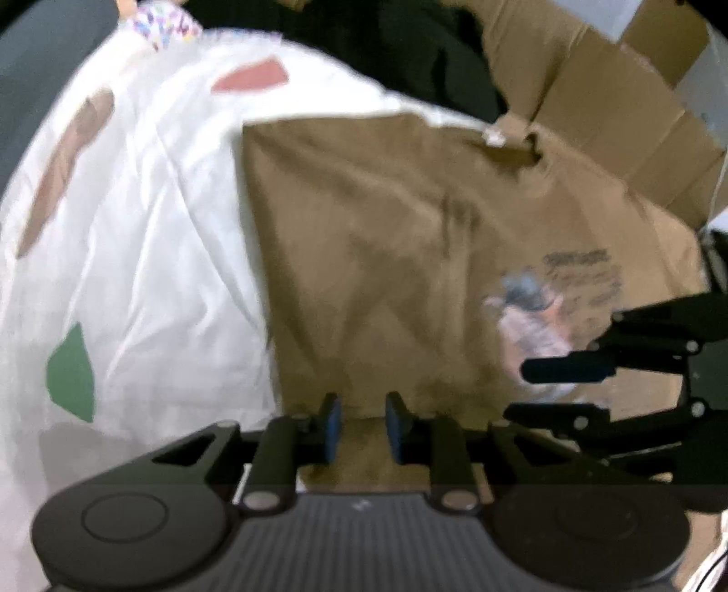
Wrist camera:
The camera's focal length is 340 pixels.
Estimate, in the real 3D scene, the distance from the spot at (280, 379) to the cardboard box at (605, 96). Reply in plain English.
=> The distance is about 59.0 centimeters.
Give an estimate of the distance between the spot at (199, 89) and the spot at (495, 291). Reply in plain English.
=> About 31.3 centimeters apart.
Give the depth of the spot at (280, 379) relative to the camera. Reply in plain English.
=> It's 19.2 centimeters away.
